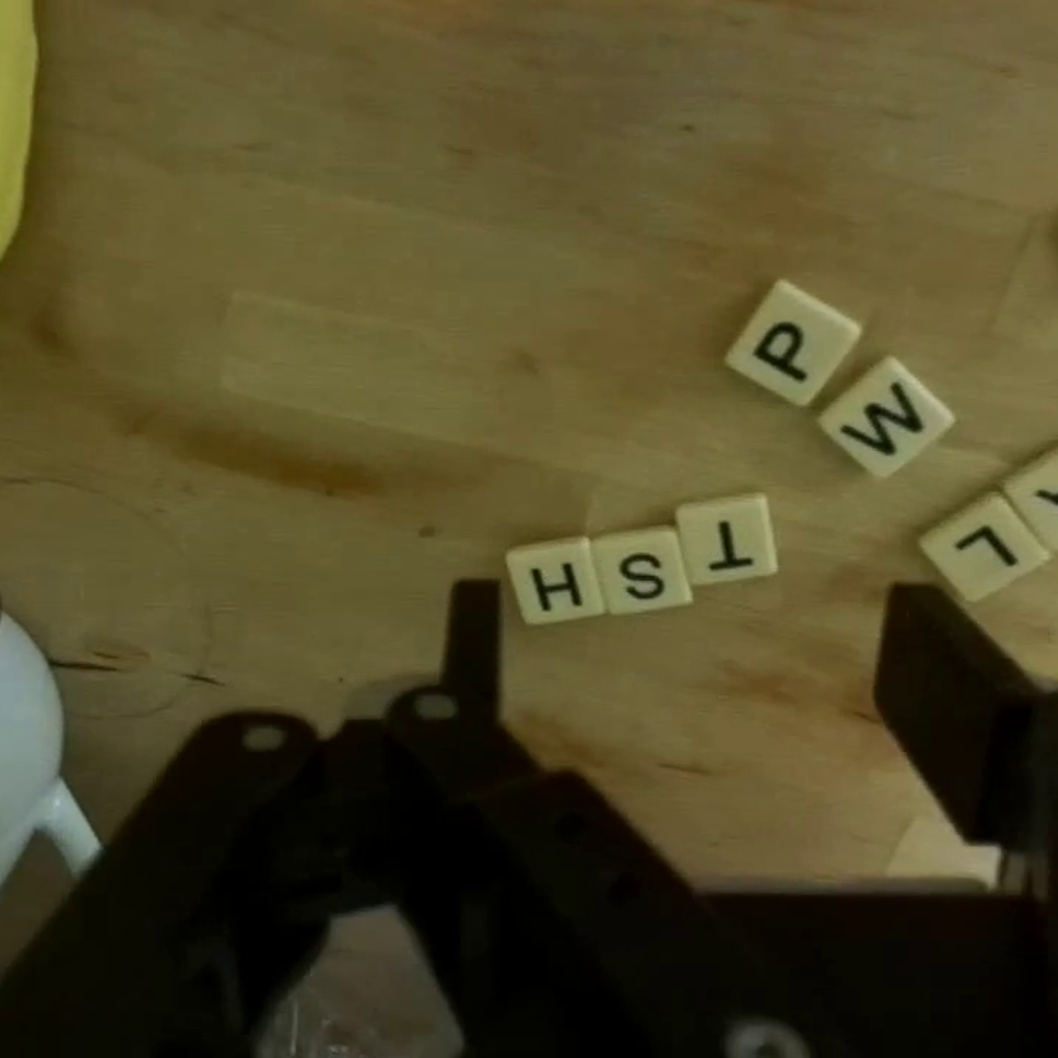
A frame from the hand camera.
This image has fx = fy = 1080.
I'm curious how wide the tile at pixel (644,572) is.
1.8 cm.
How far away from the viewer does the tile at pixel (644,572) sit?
23.3 cm.
